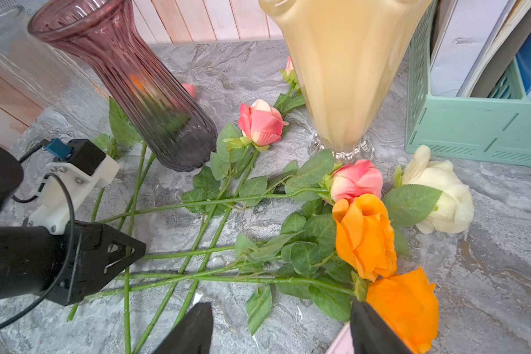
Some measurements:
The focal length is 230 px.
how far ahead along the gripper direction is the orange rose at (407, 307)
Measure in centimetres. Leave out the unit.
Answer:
6.6
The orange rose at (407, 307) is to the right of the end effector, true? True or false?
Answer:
true
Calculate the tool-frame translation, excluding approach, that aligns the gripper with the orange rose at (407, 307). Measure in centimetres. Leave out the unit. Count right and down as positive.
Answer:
[10.0, 8.4]
